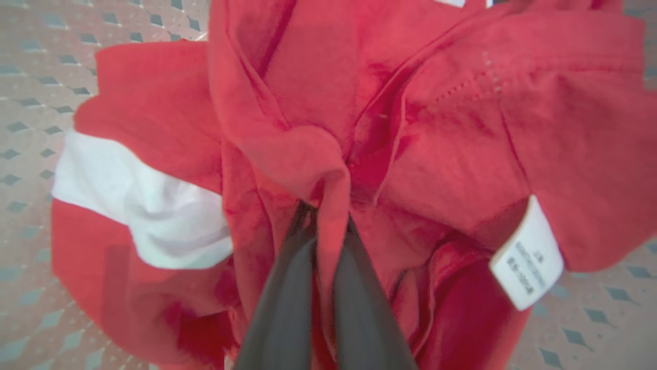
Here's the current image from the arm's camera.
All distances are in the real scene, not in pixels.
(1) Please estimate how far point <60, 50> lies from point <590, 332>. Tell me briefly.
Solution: distance from point <60, 50> to point <590, 332> is roughly 23.8cm
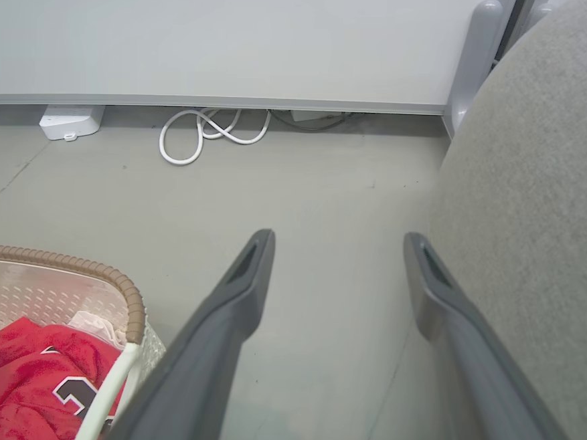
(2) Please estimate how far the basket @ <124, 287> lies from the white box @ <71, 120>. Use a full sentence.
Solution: distance from the basket @ <124, 287> to the white box @ <71, 120> is roughly 53.4cm
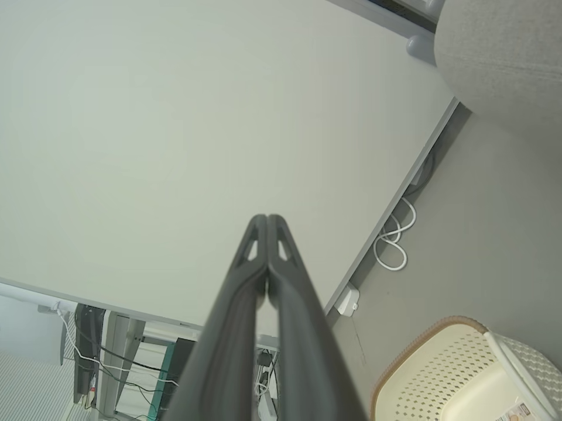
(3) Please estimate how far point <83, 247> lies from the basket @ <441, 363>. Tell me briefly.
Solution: distance from point <83, 247> to the basket @ <441, 363> is roughly 87.9cm
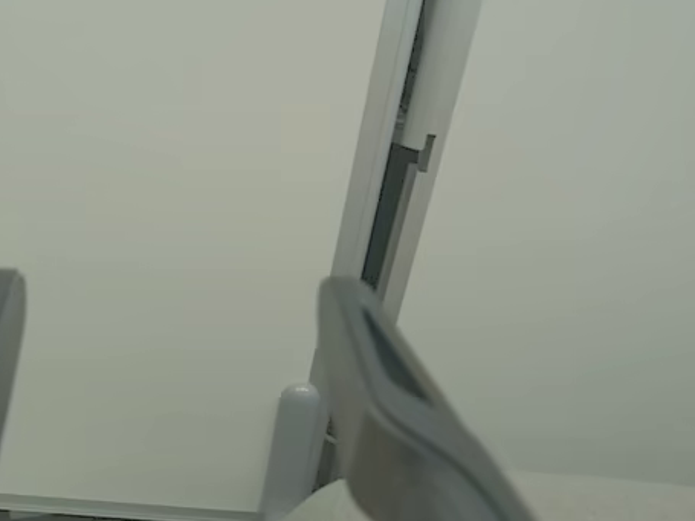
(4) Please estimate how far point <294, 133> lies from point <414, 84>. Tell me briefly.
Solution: distance from point <294, 133> to point <414, 84> is roughly 11.1cm
